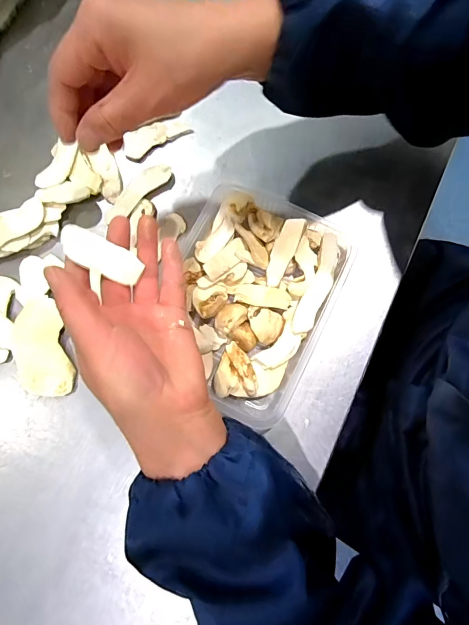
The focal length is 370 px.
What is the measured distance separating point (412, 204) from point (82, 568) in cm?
41.6

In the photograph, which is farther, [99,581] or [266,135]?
[266,135]

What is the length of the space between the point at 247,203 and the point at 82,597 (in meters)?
0.342

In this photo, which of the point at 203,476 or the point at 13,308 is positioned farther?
the point at 13,308

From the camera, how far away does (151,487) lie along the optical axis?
211mm

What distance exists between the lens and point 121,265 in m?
0.266

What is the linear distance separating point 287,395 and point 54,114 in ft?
0.838

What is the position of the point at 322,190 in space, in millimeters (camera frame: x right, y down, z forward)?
(82, -115, 351)

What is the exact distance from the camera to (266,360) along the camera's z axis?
0.305m

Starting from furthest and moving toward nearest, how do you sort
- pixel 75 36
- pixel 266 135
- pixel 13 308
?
1. pixel 266 135
2. pixel 13 308
3. pixel 75 36

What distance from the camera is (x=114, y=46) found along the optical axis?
0.207 meters

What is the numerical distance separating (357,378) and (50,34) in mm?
459

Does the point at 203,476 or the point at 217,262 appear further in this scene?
the point at 217,262

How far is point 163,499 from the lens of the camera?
204mm

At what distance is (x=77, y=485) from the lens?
0.304 metres

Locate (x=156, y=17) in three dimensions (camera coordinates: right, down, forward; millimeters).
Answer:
(-42, -161, 203)

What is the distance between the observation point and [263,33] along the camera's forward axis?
0.699 ft

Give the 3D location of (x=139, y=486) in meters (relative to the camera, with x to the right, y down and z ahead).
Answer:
(-0.056, 0.104, 0.221)

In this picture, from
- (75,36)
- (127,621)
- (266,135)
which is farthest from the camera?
(266,135)

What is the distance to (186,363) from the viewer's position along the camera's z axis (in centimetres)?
23.5

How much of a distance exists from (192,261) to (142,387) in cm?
14.6

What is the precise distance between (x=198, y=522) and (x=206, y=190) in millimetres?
277

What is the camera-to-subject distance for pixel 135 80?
0.701 ft
